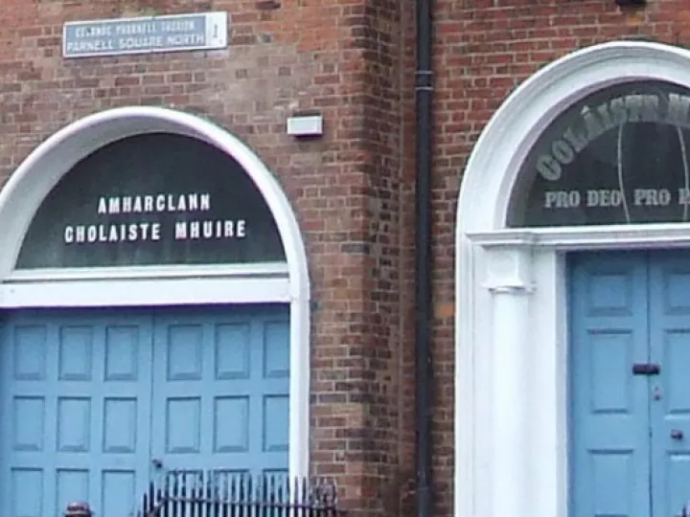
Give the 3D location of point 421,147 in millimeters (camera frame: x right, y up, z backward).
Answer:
(536, 779, -15486)

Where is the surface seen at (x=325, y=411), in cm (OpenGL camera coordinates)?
(-13, -104, -1504)

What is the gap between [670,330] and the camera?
48.6 ft

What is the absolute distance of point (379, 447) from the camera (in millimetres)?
15069

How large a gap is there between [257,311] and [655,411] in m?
2.94

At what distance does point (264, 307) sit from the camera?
1565 centimetres

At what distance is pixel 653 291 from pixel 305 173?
253 centimetres

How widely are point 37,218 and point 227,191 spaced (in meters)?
1.60

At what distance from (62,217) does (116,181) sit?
51 cm

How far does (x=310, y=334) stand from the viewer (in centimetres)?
1514

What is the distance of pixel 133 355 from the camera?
16073 millimetres

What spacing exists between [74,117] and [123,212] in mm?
775

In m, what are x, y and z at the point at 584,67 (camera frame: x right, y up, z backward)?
(1.63, 1.30, -14.98)

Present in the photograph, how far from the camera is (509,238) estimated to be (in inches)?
592

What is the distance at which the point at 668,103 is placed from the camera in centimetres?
1480

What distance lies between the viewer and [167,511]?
1497 cm

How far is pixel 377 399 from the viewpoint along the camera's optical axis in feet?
49.6

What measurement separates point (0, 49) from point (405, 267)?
3507 millimetres
